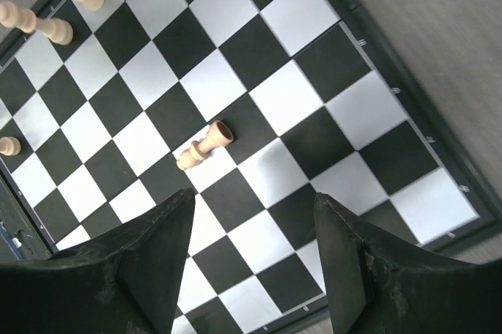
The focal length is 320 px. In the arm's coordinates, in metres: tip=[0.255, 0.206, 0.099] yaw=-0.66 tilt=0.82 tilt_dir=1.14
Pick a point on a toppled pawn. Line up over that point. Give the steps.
Toppled pawn: pixel (6, 146)
Where the gripper would land: (277, 179)
Error right in the image ≈ -0.225 m
Error up in the image ≈ 0.020 m
Image right, in the arm's axes = (cos(yaw), sin(yaw)) = (cos(-0.66), sin(-0.66)) = (0.790, -0.613)
Image up, in the arm's axes = (-sin(yaw), cos(yaw)) = (0.613, 0.790)
Move = error right × image right + error up × image up = -0.225 × (0.790, -0.613) + 0.020 × (0.613, 0.790) = (-0.165, 0.154) m
Target = tip + move = (0.255, 0.206) + (-0.165, 0.154) = (0.090, 0.360) m
Distance to move = √((-0.165)² + 0.154²) = 0.226 m
Already lined up (within 0.02 m)? 0.226 ≥ 0.02, so no
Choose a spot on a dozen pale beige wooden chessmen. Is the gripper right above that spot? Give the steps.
Dozen pale beige wooden chessmen: pixel (218, 138)
Where the gripper would land: (277, 179)
Error right in the image ≈ -0.036 m
Error up in the image ≈ 0.028 m
Image right, in the arm's axes = (cos(yaw), sin(yaw)) = (cos(-0.66), sin(-0.66)) = (0.790, -0.613)
Image up, in the arm's axes = (-sin(yaw), cos(yaw)) = (0.613, 0.790)
Move = error right × image right + error up × image up = -0.036 × (0.790, -0.613) + 0.028 × (0.613, 0.790) = (-0.011, 0.044) m
Target = tip + move = (0.255, 0.206) + (-0.011, 0.044) = (0.244, 0.250) m
Distance to move = √((-0.011)² + 0.044²) = 0.045 m
Lined up (within 0.02 m)? 0.045 ≥ 0.02, so no
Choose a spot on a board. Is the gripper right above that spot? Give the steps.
Board: pixel (255, 57)
Where the gripper would land: (277, 179)
Error right in the image ≈ -0.014 m
Error up in the image ≈ 0.080 m
Image right, in the arm's axes = (cos(yaw), sin(yaw)) = (cos(-0.66), sin(-0.66)) = (0.790, -0.613)
Image up, in the arm's axes = (-sin(yaw), cos(yaw)) = (0.613, 0.790)
Move = error right × image right + error up × image up = -0.014 × (0.790, -0.613) + 0.080 × (0.613, 0.790) = (0.038, 0.072) m
Target = tip + move = (0.255, 0.206) + (0.038, 0.072) = (0.293, 0.278) m
Distance to move = √(0.038² + 0.072²) = 0.081 m
Lined up (within 0.02 m)? 0.081 ≥ 0.02, so no
